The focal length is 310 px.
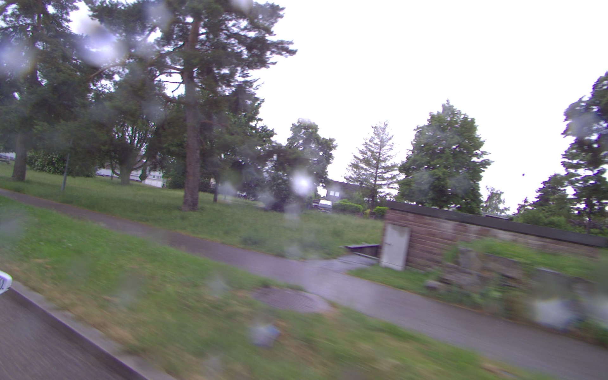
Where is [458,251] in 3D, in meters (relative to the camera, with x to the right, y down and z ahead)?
(3.01, 1.00, 6.13)

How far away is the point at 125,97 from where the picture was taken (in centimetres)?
1013

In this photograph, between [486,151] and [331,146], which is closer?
[486,151]

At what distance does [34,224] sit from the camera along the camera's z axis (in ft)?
23.9

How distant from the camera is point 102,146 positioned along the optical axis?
1243cm

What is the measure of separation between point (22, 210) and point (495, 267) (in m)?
11.8

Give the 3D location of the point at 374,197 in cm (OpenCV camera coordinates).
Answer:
(1088, -15, 4941)

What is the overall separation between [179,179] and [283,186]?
90.5 feet

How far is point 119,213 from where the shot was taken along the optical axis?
11613 mm

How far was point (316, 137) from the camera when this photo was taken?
99.8 ft

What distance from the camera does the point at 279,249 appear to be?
8129mm

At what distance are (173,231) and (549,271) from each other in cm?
943

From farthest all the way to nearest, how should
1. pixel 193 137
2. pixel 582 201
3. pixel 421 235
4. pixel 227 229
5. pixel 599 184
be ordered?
pixel 582 201
pixel 599 184
pixel 193 137
pixel 227 229
pixel 421 235

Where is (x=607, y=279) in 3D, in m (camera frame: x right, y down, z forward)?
(4.87, 1.26, 5.04)

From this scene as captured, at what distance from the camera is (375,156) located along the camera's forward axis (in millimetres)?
46425

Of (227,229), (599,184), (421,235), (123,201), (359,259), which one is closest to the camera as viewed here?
(421,235)

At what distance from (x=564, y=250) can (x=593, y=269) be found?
1.03 metres

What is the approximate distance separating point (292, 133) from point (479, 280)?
2785 cm

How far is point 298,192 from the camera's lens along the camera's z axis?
25847 mm

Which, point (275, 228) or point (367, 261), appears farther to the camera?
point (275, 228)

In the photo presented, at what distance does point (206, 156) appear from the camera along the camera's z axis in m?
16.7

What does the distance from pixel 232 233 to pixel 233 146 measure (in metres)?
3.25

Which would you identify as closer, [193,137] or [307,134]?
[193,137]
